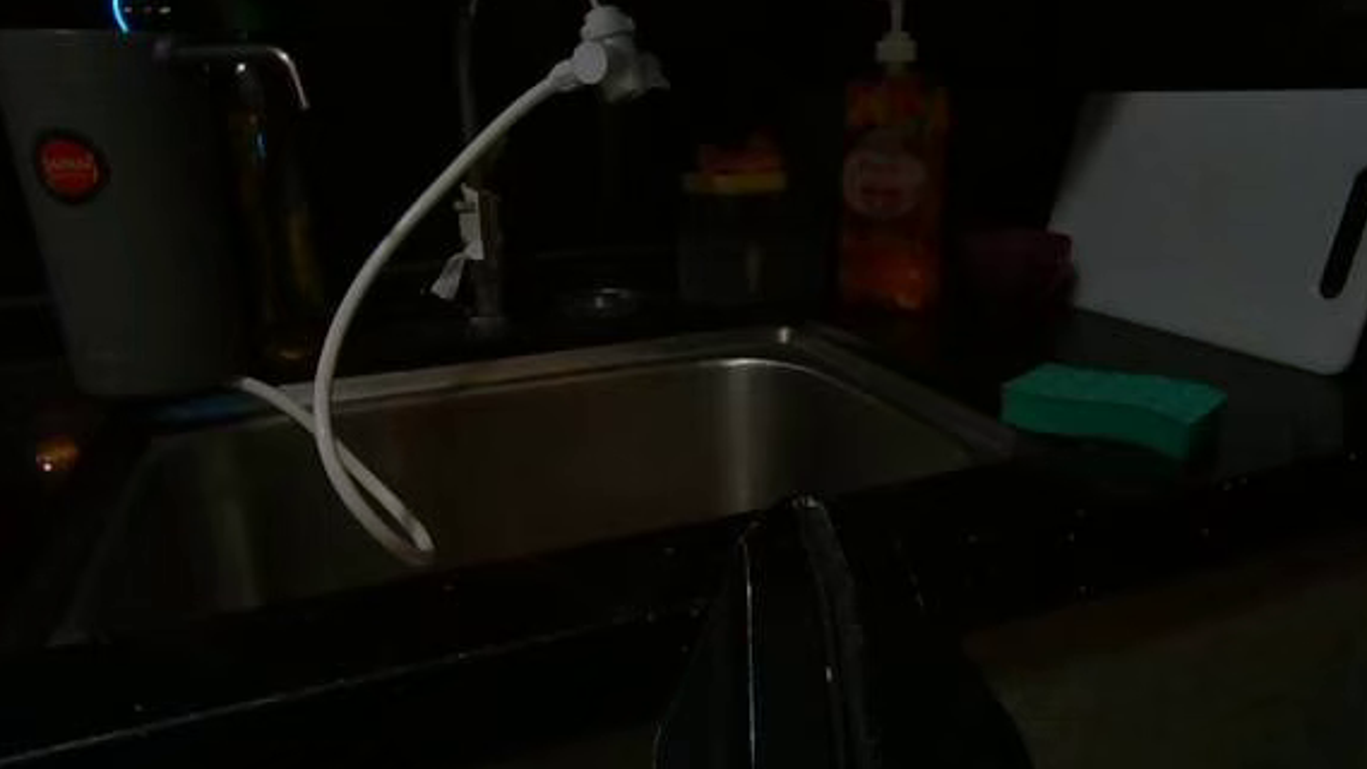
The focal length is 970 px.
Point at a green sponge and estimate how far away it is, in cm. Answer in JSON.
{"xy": [1151, 412], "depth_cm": 53.8}
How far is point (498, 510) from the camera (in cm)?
81.1
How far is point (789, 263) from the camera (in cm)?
91.2
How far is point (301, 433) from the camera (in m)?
0.727
